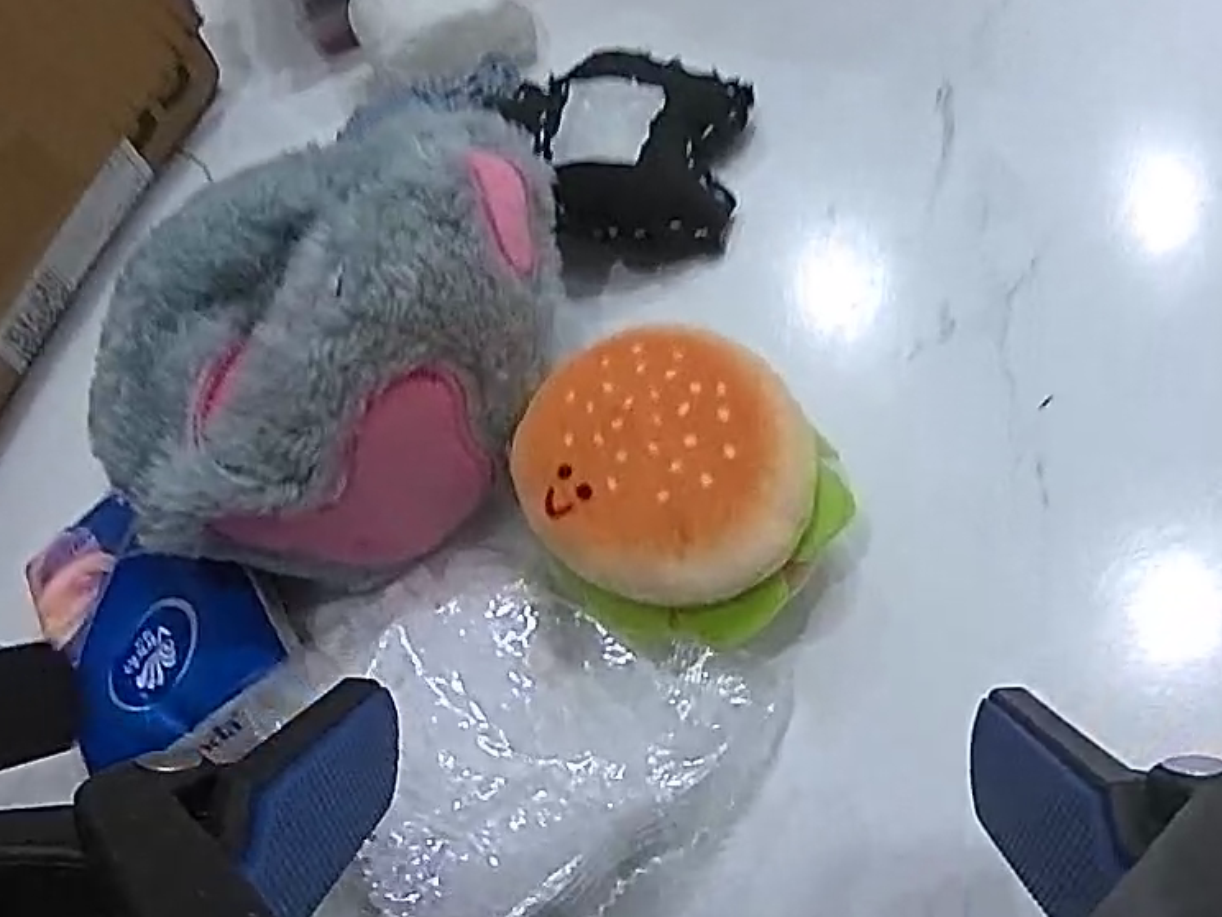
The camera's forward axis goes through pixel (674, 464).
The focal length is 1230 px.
Q1. What translation vector, in centimeters, points from the camera to the burger plush? Axes: x right, y down, z forward.
A1. (-0.2, 1.1, 20.1)

